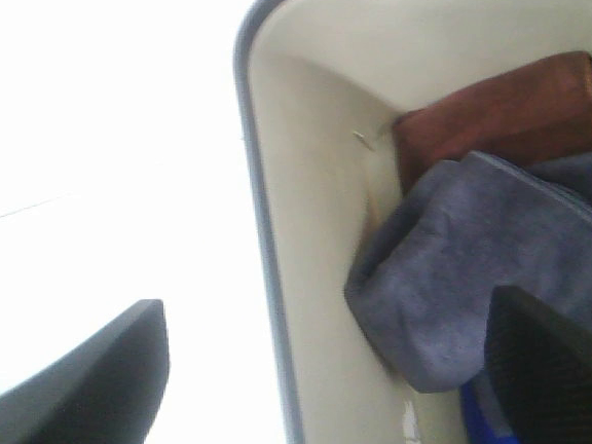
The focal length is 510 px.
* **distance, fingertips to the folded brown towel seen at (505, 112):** 33.6cm
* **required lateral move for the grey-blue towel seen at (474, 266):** right
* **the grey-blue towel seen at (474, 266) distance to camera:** 34.5cm
